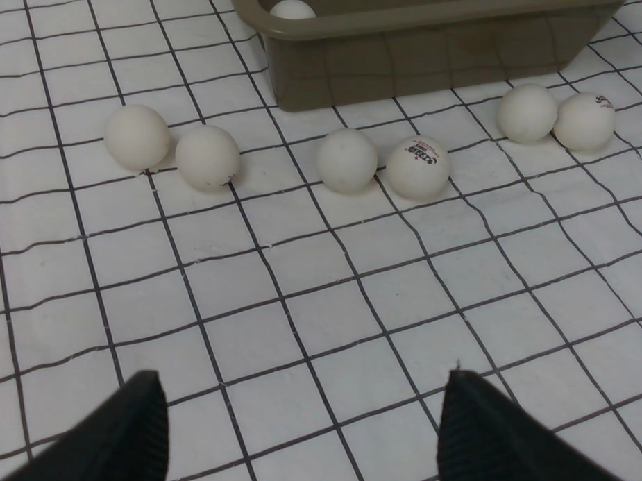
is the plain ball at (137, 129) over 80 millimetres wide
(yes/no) No.
